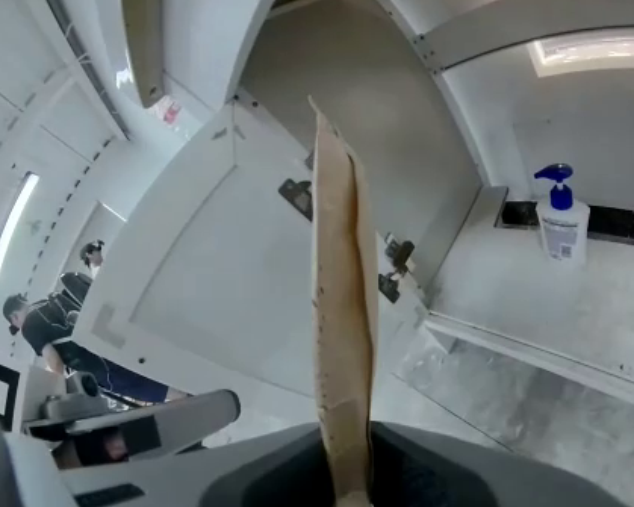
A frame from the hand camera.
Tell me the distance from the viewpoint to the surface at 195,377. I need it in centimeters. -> Roughly 23.3 centimetres
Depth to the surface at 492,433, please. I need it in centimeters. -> Roughly 30.5 centimetres
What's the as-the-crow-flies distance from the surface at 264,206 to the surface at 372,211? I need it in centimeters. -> Roughly 17.2 centimetres
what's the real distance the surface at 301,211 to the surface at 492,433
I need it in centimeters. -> Roughly 58.1 centimetres
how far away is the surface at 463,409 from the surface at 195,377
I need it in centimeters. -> Roughly 56.0 centimetres
